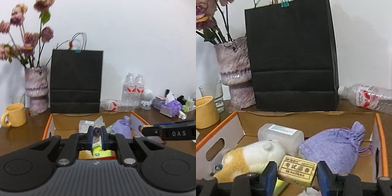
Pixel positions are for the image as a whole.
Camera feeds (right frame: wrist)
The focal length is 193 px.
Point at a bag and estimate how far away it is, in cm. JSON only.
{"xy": [290, 50], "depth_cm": 50.7}
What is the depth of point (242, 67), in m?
0.592
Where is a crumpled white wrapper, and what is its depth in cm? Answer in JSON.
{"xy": [307, 195], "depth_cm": 26.2}
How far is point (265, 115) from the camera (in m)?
0.442
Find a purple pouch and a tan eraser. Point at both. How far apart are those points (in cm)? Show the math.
Purple pouch: at (330, 149), depth ≈ 31.2 cm
Tan eraser: at (298, 171), depth ≈ 12.8 cm
Gap in the image plane ≈ 5.6 cm
Depth gap = 31.2 - 12.8 = 18.4 cm
Total distance = √(gap in the image plane² + depth gap²) = √(5.6² + 18.4²) = 19.2 cm
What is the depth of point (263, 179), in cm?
9.9
